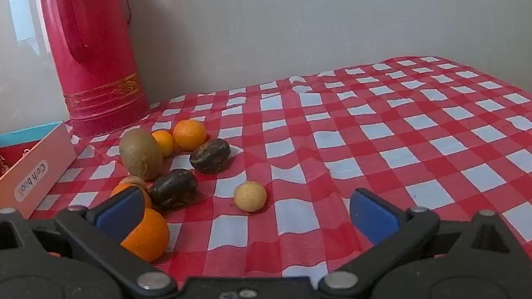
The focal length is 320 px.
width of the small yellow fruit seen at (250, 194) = 2.5 cm.
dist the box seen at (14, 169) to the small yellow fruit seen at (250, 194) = 25.1 cm.
